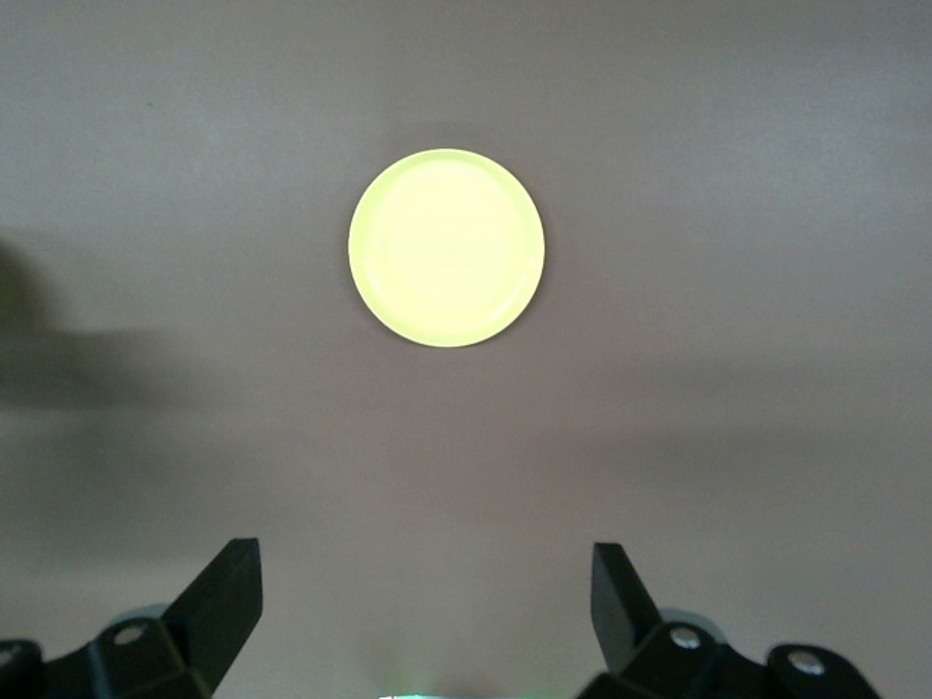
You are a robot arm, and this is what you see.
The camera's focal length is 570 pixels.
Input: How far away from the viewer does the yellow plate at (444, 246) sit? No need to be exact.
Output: 21 in
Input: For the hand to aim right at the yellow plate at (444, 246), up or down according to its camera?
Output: up
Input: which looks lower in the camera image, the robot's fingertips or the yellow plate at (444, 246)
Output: the robot's fingertips
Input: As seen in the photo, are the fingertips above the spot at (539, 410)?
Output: no
